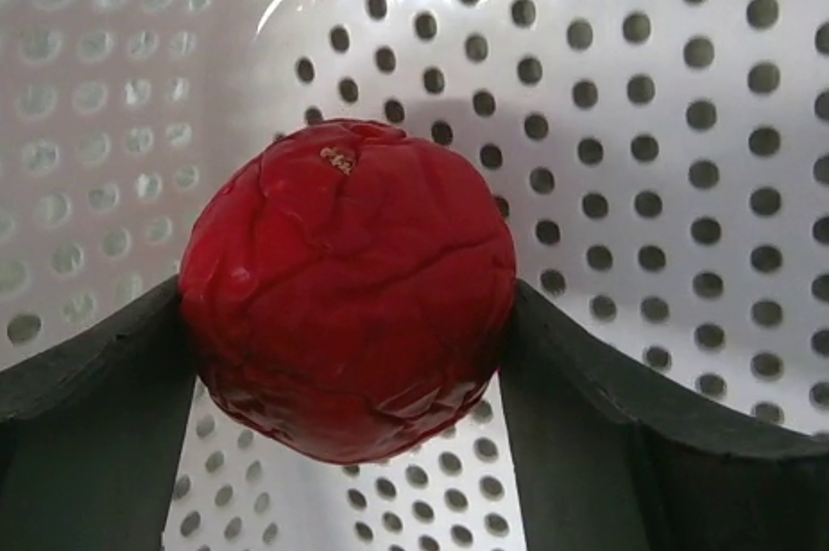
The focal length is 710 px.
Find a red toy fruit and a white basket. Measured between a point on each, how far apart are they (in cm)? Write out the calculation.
Red toy fruit: at (348, 285), depth ≈ 11.2 cm
White basket: at (0, 50), depth ≈ 12.5 cm
Difference in the image plane ≈ 7.5 cm
Depth difference = 12.5 − 11.2 = 1.3 cm
Straight-line distance = √(difference in the image plane² + depth difference²) = √(7.5² + 1.3²) = 7.6 cm
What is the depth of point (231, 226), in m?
0.12
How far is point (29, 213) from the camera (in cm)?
14.2
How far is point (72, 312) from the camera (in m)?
0.15
